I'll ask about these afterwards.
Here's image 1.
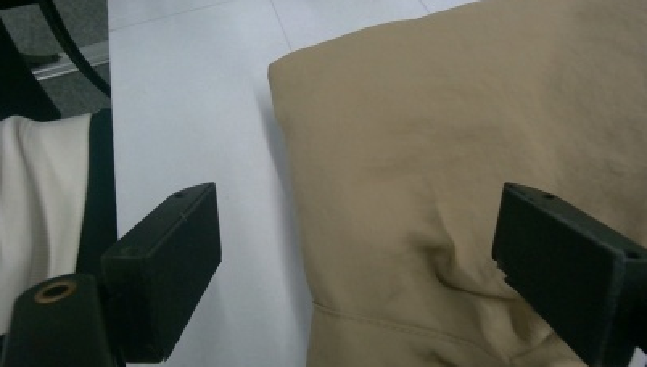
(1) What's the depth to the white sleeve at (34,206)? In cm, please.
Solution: About 24.0 centimetres.
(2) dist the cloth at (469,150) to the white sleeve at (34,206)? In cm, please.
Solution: About 27.8 centimetres.
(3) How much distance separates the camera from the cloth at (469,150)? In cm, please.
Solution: About 13.7 centimetres.
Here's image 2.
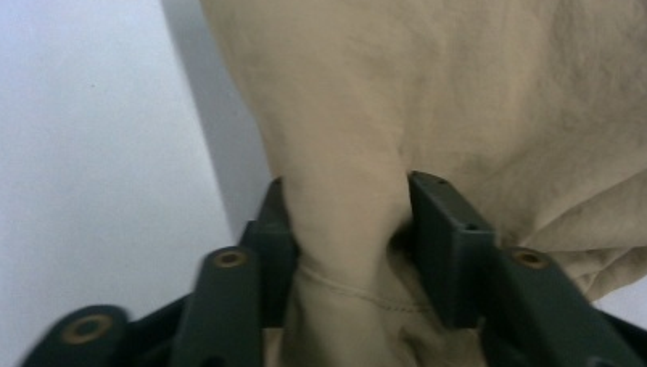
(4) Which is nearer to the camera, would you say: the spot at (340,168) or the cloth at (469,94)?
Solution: The spot at (340,168).
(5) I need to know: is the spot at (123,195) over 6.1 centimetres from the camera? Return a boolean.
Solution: True
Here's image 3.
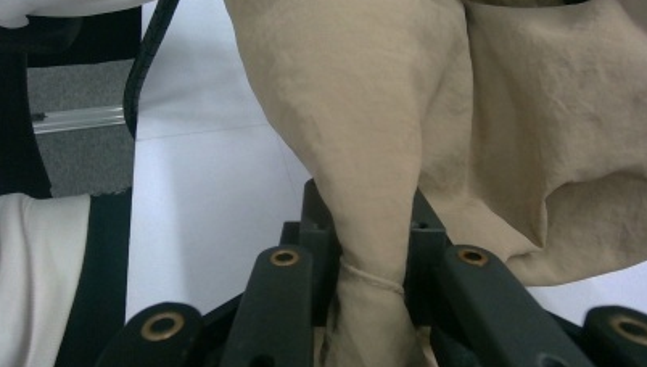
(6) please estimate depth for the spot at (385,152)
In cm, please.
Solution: About 8.2 centimetres.
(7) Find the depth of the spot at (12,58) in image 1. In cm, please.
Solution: About 34.7 centimetres.
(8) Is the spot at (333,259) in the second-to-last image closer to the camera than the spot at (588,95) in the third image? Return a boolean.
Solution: True
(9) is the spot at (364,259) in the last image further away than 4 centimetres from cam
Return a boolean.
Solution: True
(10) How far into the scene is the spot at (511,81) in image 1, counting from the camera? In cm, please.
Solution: About 15.3 centimetres.
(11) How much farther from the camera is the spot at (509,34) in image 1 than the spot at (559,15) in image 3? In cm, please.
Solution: 3.7 centimetres.
